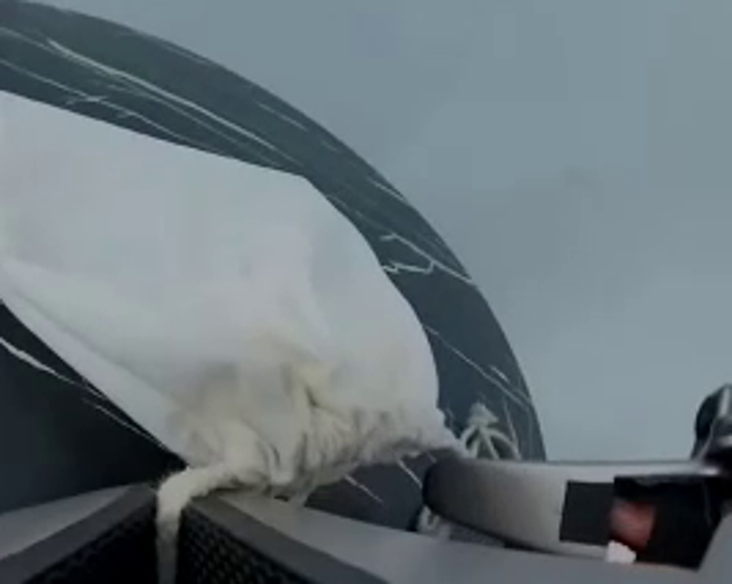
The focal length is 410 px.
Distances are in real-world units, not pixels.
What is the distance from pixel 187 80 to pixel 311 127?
196mm

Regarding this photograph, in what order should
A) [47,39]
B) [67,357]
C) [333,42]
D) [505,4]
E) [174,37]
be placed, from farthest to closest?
[505,4], [333,42], [174,37], [47,39], [67,357]

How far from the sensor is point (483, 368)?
0.387 meters

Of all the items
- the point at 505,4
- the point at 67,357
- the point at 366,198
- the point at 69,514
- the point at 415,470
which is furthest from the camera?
the point at 505,4

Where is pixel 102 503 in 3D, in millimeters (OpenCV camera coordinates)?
(-57, 53, 79)

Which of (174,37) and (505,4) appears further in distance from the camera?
(505,4)

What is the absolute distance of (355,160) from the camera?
23.31 inches

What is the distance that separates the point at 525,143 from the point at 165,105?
71.0 centimetres

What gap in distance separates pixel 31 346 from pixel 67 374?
0.018 m

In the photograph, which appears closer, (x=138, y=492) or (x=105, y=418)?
(x=138, y=492)

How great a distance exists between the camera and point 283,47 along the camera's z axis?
73.5 centimetres

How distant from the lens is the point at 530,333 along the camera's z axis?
808 millimetres

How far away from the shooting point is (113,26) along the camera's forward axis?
1.457ft

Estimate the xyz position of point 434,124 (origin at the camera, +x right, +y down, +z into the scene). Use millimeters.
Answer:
(172, -373, 978)

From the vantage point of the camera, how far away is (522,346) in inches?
32.07

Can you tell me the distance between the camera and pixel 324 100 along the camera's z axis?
870mm

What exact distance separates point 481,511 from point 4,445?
0.584ft

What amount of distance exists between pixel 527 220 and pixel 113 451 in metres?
0.831

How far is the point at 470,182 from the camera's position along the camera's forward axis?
917 millimetres

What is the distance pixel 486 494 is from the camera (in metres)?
0.168

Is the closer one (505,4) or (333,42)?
(333,42)

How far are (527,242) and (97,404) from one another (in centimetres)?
81.7

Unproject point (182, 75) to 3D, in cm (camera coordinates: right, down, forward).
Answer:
(-20.2, -27.1, 43.8)
